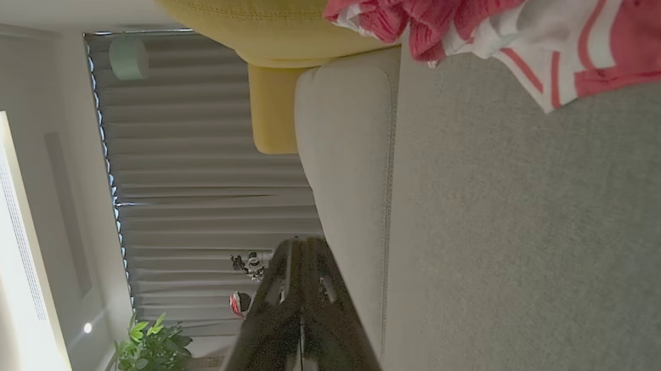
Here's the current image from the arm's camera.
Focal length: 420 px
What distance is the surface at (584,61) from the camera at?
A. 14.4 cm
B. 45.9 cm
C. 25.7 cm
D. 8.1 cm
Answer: A
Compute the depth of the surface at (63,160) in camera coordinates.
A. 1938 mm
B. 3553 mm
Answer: B
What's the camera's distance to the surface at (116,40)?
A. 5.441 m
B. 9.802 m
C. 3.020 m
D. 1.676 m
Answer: C
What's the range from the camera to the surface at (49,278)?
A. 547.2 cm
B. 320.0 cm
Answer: B
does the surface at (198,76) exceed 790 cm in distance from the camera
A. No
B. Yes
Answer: A
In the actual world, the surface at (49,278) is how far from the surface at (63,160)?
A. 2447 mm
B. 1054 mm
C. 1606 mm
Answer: B
